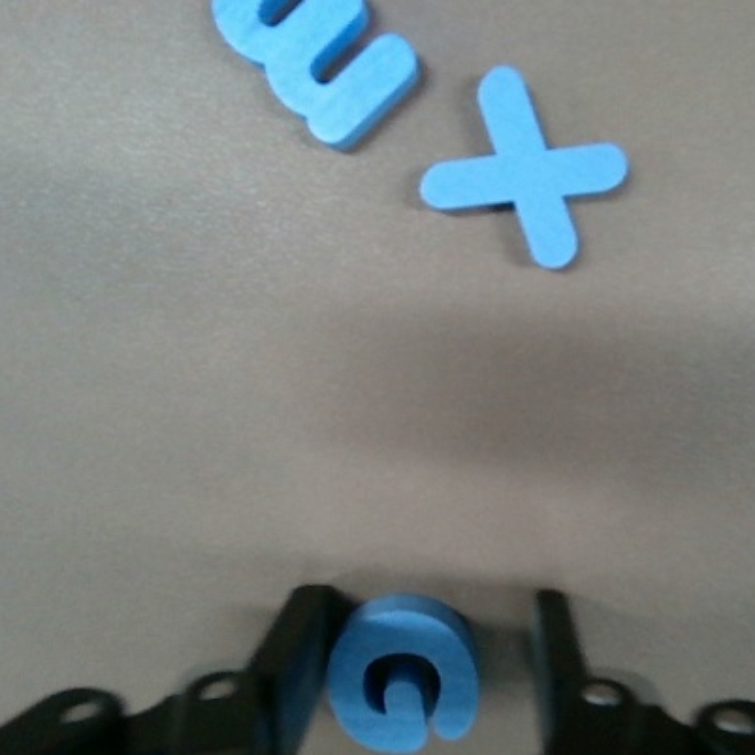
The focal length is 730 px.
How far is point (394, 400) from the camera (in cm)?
14.8
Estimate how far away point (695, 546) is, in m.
0.151
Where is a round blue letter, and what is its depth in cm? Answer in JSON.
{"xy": [398, 673], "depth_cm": 15.0}
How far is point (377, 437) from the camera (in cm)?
14.9
